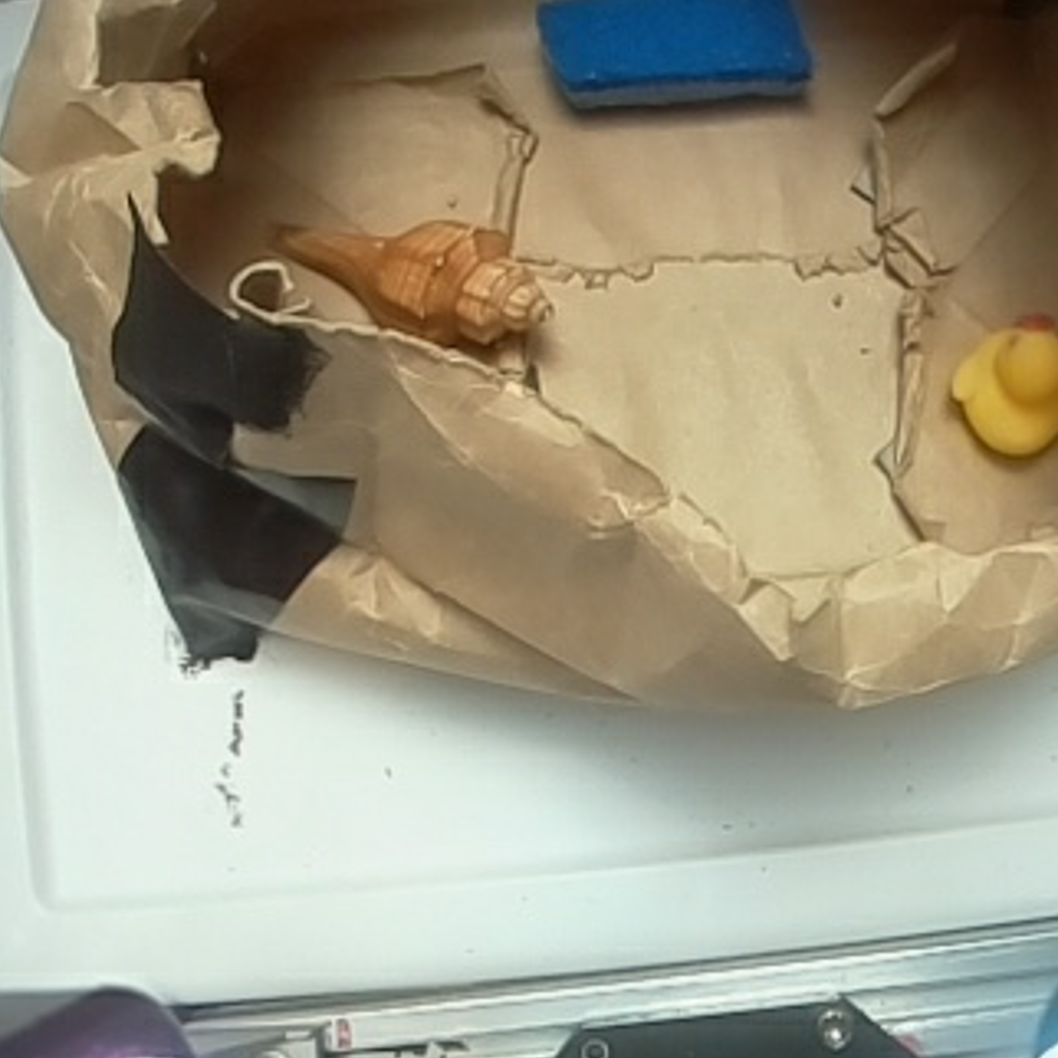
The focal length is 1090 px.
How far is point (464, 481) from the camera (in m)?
0.182
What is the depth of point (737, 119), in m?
0.300
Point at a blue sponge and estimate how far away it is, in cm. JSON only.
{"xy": [678, 41], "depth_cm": 28.3}
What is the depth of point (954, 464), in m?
0.288
